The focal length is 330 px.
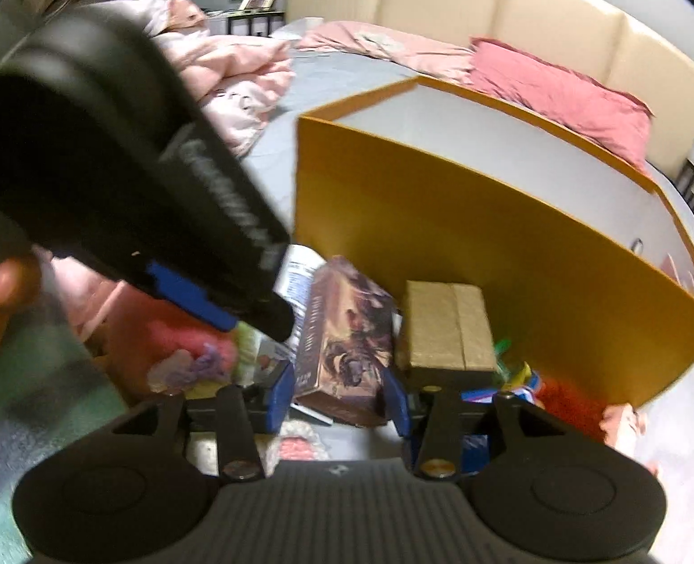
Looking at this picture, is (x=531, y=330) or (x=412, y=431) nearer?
(x=412, y=431)

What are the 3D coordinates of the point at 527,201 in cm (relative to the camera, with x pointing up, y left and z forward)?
(3.9, -8.6, 14.1)

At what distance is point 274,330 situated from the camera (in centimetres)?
12.9

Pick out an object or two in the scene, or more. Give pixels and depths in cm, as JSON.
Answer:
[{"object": "gold box", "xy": [450, 332], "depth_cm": 15.9}, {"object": "brown printed carton", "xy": [347, 332], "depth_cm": 17.5}]

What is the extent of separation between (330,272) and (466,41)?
1.281 m

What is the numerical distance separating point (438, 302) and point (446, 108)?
0.818ft

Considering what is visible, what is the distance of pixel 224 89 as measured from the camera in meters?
0.334

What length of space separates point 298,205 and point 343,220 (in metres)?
0.036

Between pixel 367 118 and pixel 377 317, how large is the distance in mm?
168

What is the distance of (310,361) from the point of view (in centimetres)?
16.1

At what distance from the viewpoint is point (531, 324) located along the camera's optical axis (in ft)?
0.589

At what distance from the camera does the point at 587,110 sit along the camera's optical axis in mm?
743

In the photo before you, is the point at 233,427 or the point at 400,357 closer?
the point at 233,427

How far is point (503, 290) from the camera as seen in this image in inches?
7.00

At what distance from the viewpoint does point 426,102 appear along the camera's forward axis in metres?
0.322

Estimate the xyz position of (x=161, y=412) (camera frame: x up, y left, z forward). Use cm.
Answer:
(-3.3, 4.8, 7.2)

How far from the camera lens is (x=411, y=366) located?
14.6 cm

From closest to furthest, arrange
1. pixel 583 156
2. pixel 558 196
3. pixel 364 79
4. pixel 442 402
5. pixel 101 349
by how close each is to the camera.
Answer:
pixel 442 402 < pixel 101 349 < pixel 583 156 < pixel 558 196 < pixel 364 79
